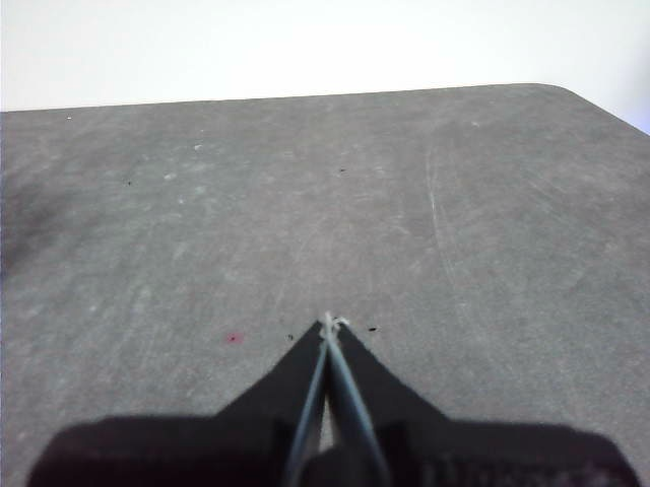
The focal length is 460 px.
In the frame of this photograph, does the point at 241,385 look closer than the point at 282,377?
No

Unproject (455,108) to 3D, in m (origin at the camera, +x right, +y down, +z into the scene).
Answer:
(0.175, -0.192, 0.657)

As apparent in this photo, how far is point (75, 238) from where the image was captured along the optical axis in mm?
388

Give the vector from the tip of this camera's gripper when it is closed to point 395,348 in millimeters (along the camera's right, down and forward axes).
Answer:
(37, 35, 154)

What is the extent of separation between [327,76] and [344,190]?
0.323m

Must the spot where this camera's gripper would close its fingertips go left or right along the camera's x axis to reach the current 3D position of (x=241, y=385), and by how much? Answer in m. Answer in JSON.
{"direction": "left", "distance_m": 0.053}

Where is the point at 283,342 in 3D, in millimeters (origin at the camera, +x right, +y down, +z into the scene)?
(-31, 63, 285)

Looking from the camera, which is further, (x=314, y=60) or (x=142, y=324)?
(x=314, y=60)

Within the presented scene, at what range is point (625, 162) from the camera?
1.601 ft

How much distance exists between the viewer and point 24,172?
504 millimetres

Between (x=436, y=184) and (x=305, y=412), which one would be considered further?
(x=436, y=184)

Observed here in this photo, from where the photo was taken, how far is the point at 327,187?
0.459 m

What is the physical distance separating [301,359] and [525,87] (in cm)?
75.1

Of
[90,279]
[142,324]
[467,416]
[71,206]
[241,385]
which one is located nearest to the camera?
[467,416]

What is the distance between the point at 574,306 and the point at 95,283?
335mm

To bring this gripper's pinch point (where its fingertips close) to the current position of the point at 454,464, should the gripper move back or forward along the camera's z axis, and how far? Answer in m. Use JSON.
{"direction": "back", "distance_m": 0.070}

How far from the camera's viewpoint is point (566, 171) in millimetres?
474

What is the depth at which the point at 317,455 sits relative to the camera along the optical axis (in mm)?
116

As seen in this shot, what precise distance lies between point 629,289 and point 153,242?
0.360 m

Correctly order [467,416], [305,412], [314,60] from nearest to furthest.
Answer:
[305,412]
[467,416]
[314,60]

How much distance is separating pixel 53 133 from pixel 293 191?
37.4cm

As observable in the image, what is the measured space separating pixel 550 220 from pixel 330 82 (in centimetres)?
43.2

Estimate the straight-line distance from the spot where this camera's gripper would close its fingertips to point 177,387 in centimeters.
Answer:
16.9

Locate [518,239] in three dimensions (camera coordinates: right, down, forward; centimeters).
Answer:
(15.0, -0.2, 37.1)

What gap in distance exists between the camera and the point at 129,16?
63.5 cm

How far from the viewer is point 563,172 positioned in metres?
0.472

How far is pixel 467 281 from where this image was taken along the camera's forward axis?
328 mm
